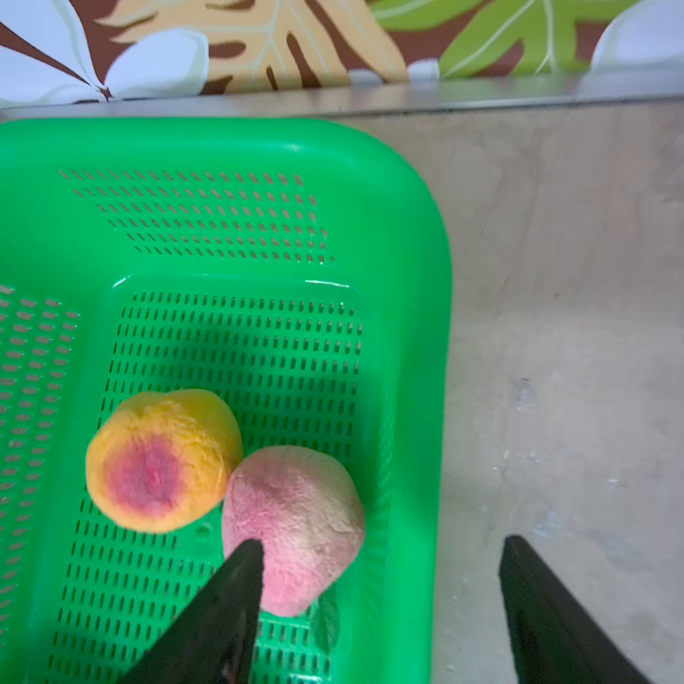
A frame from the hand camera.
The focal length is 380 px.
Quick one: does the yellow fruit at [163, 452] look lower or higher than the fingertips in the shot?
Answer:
Higher.
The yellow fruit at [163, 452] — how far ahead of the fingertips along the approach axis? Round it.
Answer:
About 8 cm.
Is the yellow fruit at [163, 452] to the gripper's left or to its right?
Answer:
Left.
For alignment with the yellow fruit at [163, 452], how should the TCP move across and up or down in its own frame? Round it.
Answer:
Left by 11 cm, down by 4 cm.
